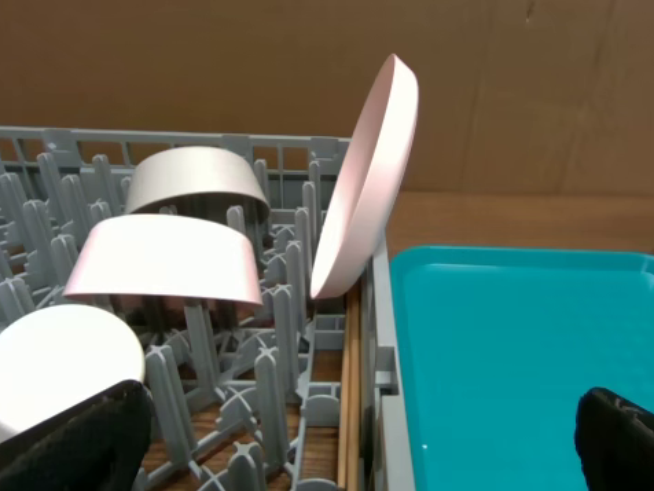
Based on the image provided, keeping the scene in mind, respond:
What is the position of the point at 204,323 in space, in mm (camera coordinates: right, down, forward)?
(-71, 46, 266)

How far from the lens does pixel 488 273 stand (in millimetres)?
430

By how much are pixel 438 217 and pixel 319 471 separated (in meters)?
0.36

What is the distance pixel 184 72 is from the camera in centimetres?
55.8

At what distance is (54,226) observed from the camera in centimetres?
47.8

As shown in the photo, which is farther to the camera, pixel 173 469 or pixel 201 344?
pixel 201 344

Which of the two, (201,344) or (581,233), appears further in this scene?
(581,233)

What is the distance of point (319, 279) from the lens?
0.34m

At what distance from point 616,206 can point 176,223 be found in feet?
1.87

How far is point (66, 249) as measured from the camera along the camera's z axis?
31.0cm

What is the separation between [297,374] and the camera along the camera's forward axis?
28.2 centimetres

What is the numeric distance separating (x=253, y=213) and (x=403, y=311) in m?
0.15

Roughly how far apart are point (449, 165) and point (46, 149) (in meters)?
0.47

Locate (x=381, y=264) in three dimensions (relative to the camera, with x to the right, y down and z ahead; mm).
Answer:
(32, 11, 257)

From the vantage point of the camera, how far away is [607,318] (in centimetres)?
36.8

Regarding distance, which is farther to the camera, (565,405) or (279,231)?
(279,231)

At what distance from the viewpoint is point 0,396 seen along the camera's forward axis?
172 millimetres

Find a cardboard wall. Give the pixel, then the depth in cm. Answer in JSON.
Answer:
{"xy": [584, 95], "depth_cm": 53.8}
